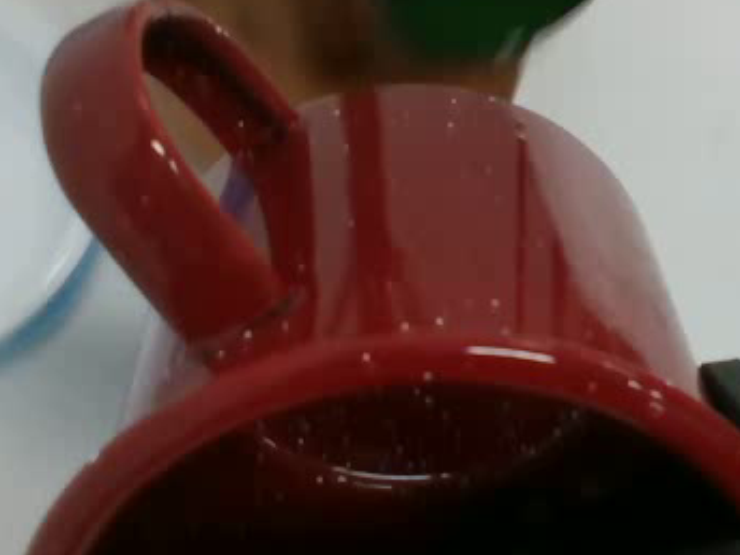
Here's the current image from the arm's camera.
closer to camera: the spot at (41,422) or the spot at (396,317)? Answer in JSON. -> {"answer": "spot at (396,317)"}
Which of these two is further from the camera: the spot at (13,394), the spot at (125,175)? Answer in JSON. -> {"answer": "spot at (13,394)"}
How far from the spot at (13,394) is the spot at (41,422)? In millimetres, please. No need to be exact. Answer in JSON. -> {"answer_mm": 15}
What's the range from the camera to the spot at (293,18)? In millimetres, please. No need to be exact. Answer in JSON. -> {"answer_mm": 451}
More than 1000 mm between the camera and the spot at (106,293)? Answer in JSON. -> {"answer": false}
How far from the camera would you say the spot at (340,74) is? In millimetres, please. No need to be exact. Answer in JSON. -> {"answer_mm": 483}
